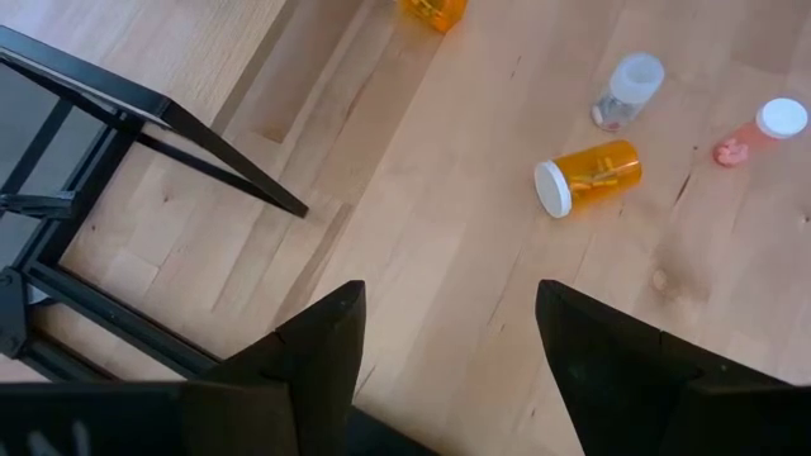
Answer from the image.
Q: How far are the fingers' ends from the orange bottles at column 586, row 175, in m? Answer in JSON.
A: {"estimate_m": 0.234}
